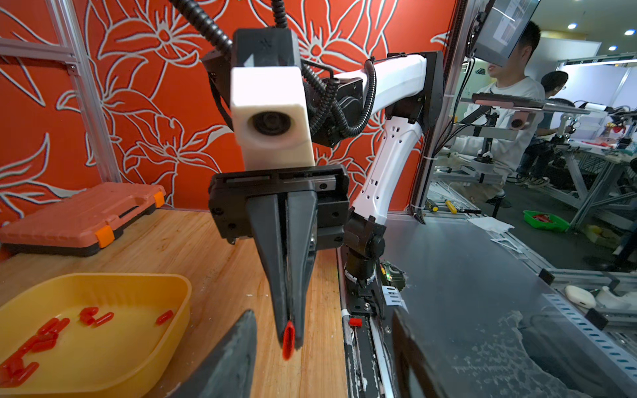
(1) How far is the yellow tray at pixel (111, 360) beyond where the jaws currently end, along the gripper axis, in centimeters?
Solution: Approximately 12.3 cm
(2) how far left-right is the yellow tray at pixel (111, 360) relative to the hand
Answer in centimeters.
Solution: Left by 30.4 cm
(3) What vertical offset, in the gripper frame, lies between the yellow tray at pixel (111, 360) and the gripper's approach axis, in centimeters?
Solution: Down by 25.9 cm
